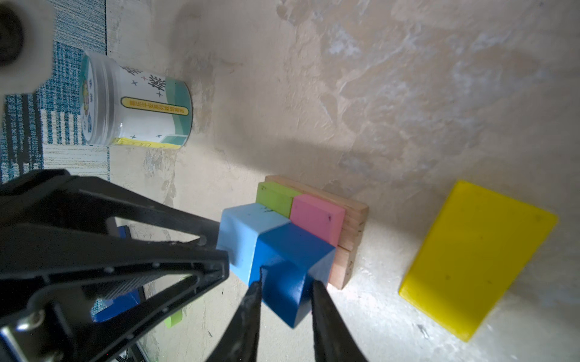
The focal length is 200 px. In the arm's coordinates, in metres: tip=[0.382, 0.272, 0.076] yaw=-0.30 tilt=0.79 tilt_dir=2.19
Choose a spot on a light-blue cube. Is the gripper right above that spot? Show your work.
Light-blue cube: at (246, 220)
Where the gripper would land: (284, 294)
Offset right in the image: about -0.028 m
Offset up in the image: about 0.029 m
Image right, in the arm's axes = (cos(yaw), sin(yaw)) = (cos(-0.30), sin(-0.30)) = (0.955, -0.296)
Image up, in the arm's axes = (-sin(yaw), cos(yaw)) = (0.296, 0.955)
Move = offset right * image right + offset up * image up = -0.028 * (0.955, -0.296) + 0.029 * (0.296, 0.955) = (-0.018, 0.036) m
Target = tip + move = (0.382, 0.272) + (-0.018, 0.036) = (0.364, 0.308) m
Length of the move = sqrt((-0.018)^2 + 0.036^2) = 0.040 m
Lined up (within 0.02 m)? 0.040 >= 0.02, so no
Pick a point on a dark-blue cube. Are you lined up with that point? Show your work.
Dark-blue cube: at (294, 257)
Where the gripper would land: (284, 294)
Offset right in the image: about 0.005 m
Offset up in the image: about 0.017 m
Image right, in the arm's axes = (cos(yaw), sin(yaw)) = (cos(-0.30), sin(-0.30)) = (0.955, -0.296)
Image up, in the arm's axes = (-sin(yaw), cos(yaw)) = (0.296, 0.955)
Move = offset right * image right + offset up * image up = 0.005 * (0.955, -0.296) + 0.017 * (0.296, 0.955) = (0.010, 0.015) m
Target = tip + move = (0.382, 0.272) + (0.010, 0.015) = (0.392, 0.287) m
Length of the move = sqrt(0.010^2 + 0.015^2) = 0.018 m
Lined up (within 0.02 m)? 0.018 < 0.02, so yes
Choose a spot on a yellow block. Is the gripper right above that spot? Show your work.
Yellow block: at (488, 231)
Where the gripper would land: (284, 294)
Offset right in the image: about 0.071 m
Offset up in the image: about 0.030 m
Image right, in the arm's axes = (cos(yaw), sin(yaw)) = (cos(-0.30), sin(-0.30)) = (0.955, -0.296)
Image up, in the arm's axes = (-sin(yaw), cos(yaw)) = (0.296, 0.955)
Move = offset right * image right + offset up * image up = 0.071 * (0.955, -0.296) + 0.030 * (0.296, 0.955) = (0.077, 0.008) m
Target = tip + move = (0.382, 0.272) + (0.077, 0.008) = (0.459, 0.280) m
Length of the move = sqrt(0.077^2 + 0.008^2) = 0.077 m
Lined up (within 0.02 m)? 0.077 >= 0.02, so no
